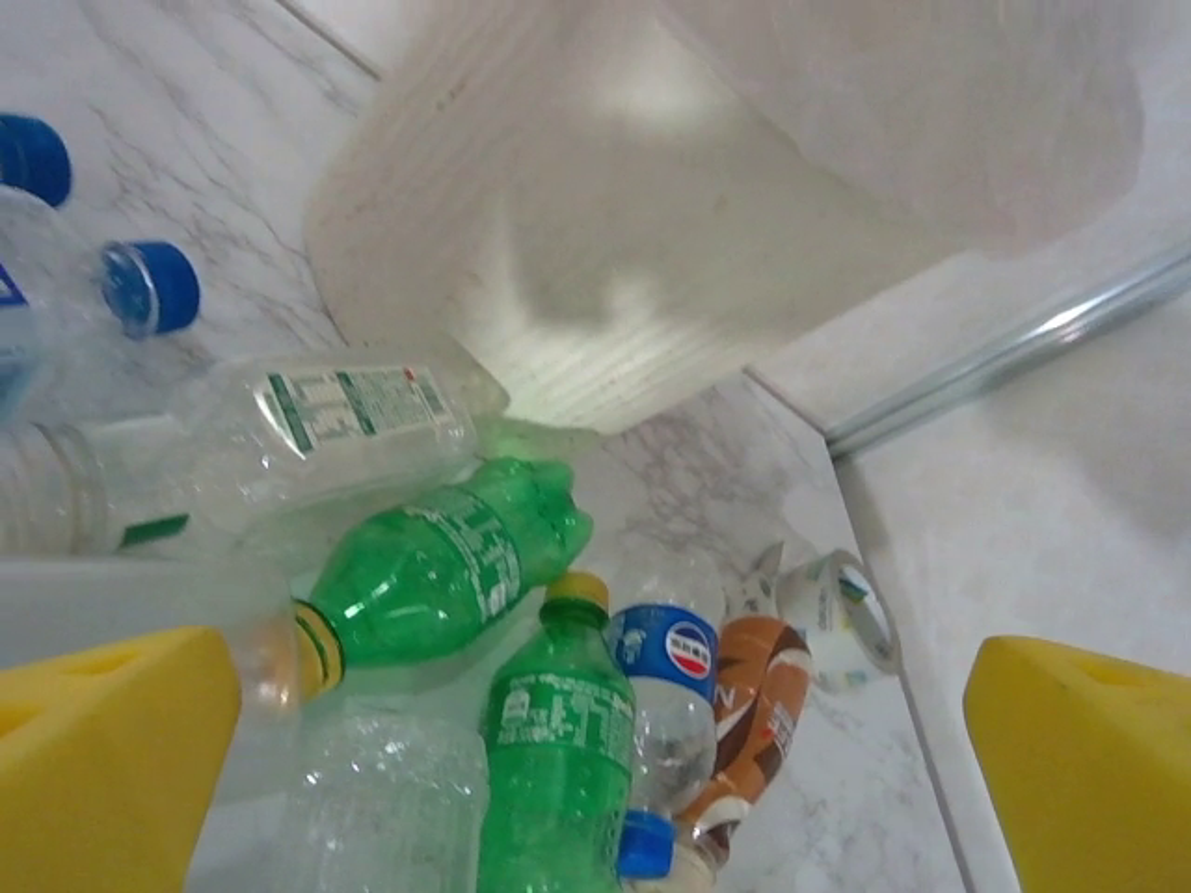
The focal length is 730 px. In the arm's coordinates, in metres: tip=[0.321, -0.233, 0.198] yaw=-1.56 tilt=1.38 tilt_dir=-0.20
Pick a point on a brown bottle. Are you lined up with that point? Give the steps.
Brown bottle: at (754, 717)
Spot straight below the gripper: (77, 889)
Error right in the picture ≈ 0.251 m
Error up in the picture ≈ 0.111 m
Picture right, in the arm's axes = (cos(yaw), sin(yaw)) = (cos(-1.56), sin(-1.56)) = (0.011, -1.000)
Picture up, in the arm's axes = (-sin(yaw), cos(yaw)) = (1.000, 0.011)
Move = error right × picture right + error up × picture up = 0.251 × (0.011, -1.000) + 0.111 × (1.000, 0.011) = (0.114, -0.250) m
Goal = tip + move = (0.321, -0.233) + (0.114, -0.250) = (0.435, -0.483) m
Distance to move = √(0.114² + (-0.250)²) = 0.275 m
Lined up (within 0.02 m)? 0.275 ≥ 0.02, so no
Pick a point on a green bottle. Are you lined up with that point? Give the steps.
Green bottle: at (548, 745)
Spot straight below the gripper: (77, 889)
Error right in the picture ≈ 0.116 m
Error up in the picture ≈ 0.058 m
Picture right, in the arm's axes = (cos(yaw), sin(yaw)) = (cos(-1.56), sin(-1.56)) = (0.011, -1.000)
Picture up, in the arm's axes = (-sin(yaw), cos(yaw)) = (1.000, 0.011)
Move = error right × picture right + error up × picture up = 0.116 × (0.011, -1.000) + 0.058 × (1.000, 0.011) = (0.059, -0.115) m
Goal = tip + move = (0.321, -0.233) + (0.059, -0.115) = (0.380, -0.348) m
Distance to move = √(0.059² + (-0.115)²) = 0.129 m
Lined up (within 0.02 m)? 0.129 ≥ 0.02, so no
